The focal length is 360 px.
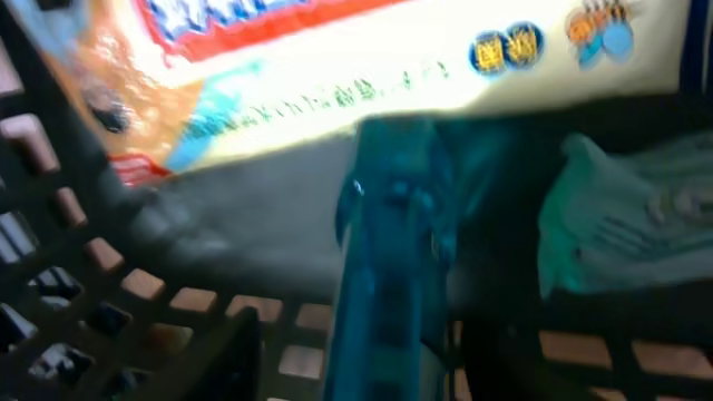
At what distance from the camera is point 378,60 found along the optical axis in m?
0.11

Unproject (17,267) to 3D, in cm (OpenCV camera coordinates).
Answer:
(-14.4, 2.8, 15.1)

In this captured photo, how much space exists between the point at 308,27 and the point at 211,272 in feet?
0.43

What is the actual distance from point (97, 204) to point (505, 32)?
190 mm

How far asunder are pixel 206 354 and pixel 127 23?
0.10 m

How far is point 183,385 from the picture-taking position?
62 mm

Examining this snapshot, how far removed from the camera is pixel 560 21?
94 millimetres

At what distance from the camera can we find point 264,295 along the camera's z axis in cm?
17.8

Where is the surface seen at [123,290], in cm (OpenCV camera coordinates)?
(-11.5, 4.4, 17.6)

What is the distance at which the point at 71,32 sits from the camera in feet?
0.39

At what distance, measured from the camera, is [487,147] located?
4.72 inches

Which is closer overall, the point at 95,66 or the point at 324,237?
the point at 95,66

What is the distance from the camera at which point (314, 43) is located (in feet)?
0.35

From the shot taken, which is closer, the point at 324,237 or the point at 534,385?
the point at 534,385

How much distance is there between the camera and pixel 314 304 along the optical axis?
0.17 metres

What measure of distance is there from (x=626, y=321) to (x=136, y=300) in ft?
0.72

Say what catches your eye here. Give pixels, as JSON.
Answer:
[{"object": "pale green bag", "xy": [624, 212]}]

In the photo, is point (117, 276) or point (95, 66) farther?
point (117, 276)
